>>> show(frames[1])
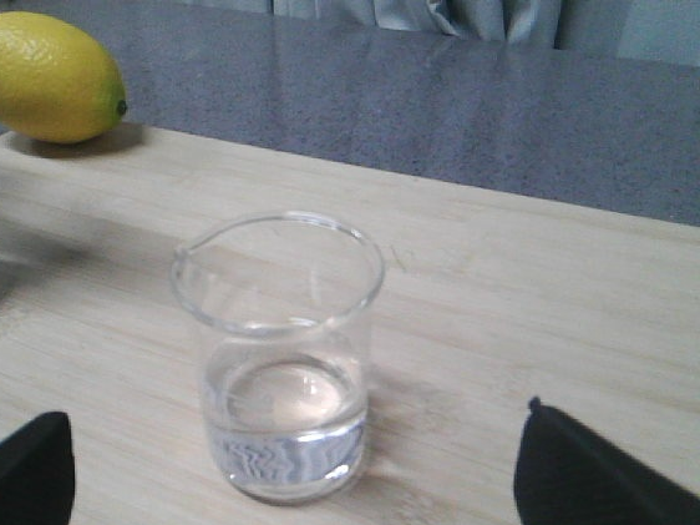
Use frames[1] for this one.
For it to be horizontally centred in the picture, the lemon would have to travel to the right.
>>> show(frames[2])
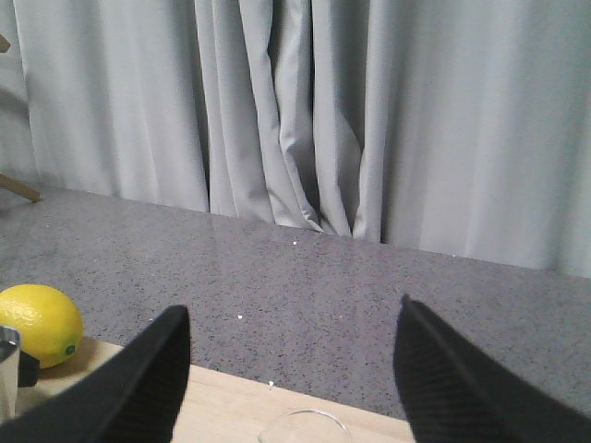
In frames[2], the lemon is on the left.
